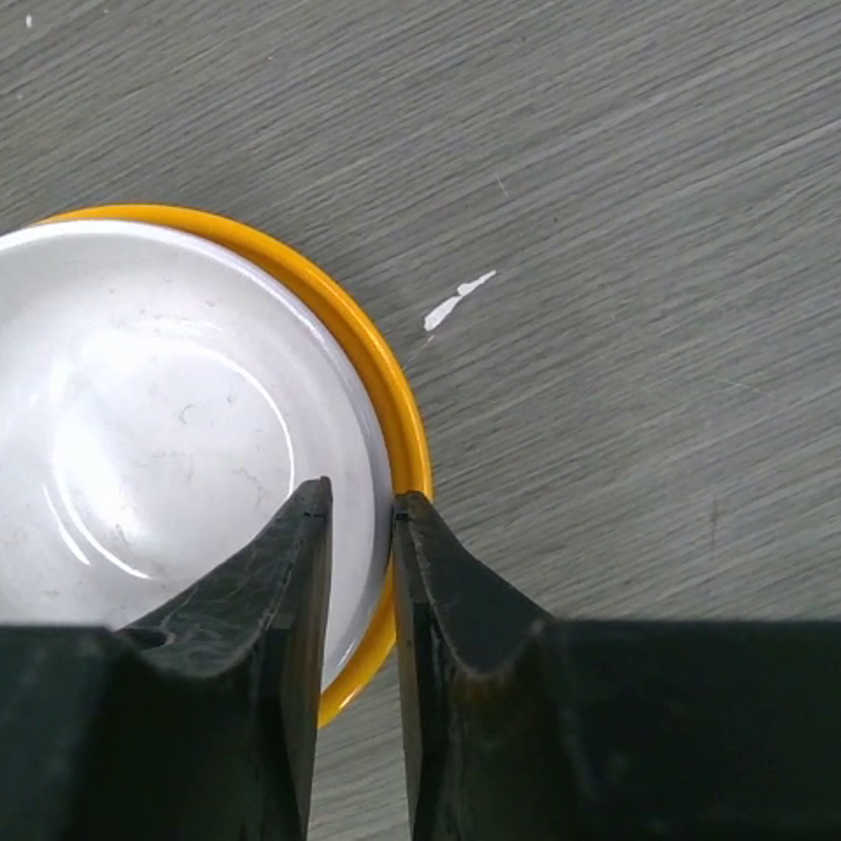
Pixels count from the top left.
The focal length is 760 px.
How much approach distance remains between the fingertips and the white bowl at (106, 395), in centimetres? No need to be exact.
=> 3 cm
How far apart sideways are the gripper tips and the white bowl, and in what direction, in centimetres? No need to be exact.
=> left: 6 cm
